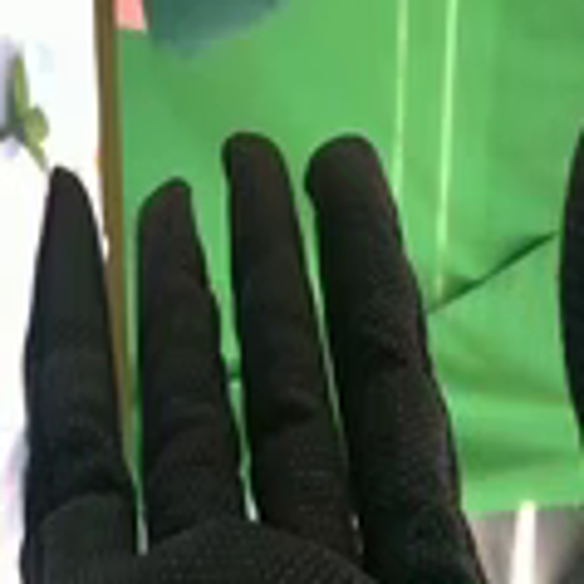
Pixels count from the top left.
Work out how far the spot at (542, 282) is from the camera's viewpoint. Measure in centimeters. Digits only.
152.3
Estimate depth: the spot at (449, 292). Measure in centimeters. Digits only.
152.9
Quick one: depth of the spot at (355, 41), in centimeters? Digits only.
139.4
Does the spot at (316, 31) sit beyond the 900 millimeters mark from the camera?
yep
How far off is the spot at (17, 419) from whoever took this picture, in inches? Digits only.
12.4
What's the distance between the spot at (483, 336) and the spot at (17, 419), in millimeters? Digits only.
1410
